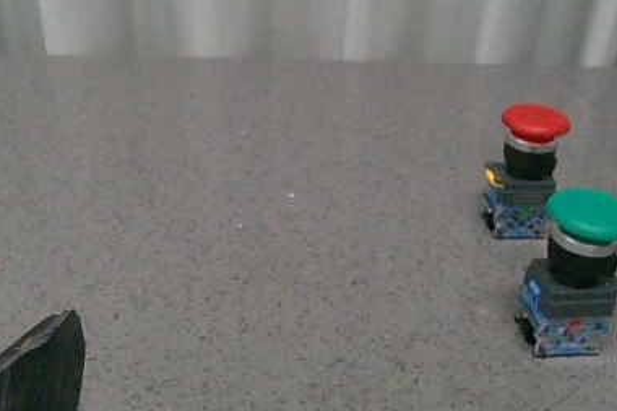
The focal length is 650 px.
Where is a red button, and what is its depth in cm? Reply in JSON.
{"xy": [531, 122], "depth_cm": 36.1}
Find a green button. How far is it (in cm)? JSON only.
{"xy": [590, 213], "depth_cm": 27.7}
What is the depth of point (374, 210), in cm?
42.4
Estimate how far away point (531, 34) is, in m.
0.685
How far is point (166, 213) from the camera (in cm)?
41.6
